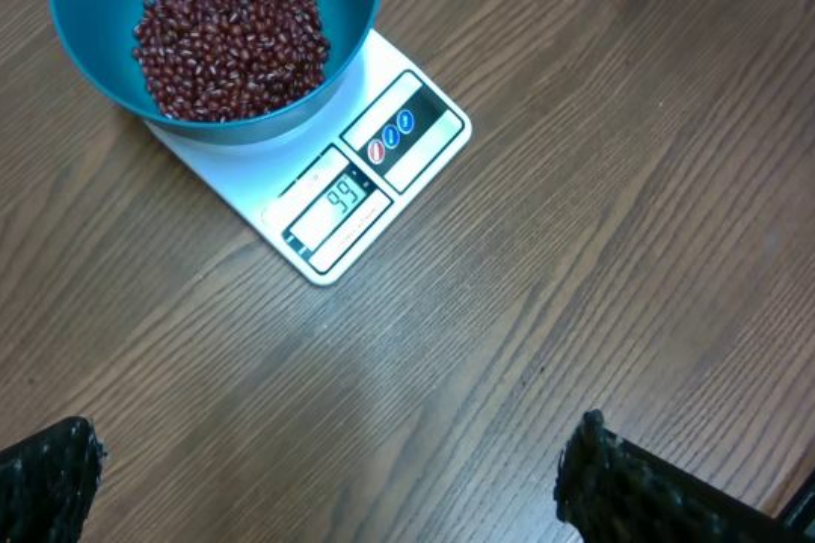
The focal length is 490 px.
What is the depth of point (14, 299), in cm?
31.7
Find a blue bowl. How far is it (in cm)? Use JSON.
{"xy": [97, 23], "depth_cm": 26.8}
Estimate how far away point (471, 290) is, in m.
0.325
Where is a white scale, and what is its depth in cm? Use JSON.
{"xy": [322, 183], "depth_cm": 31.4}
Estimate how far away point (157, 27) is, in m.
0.295
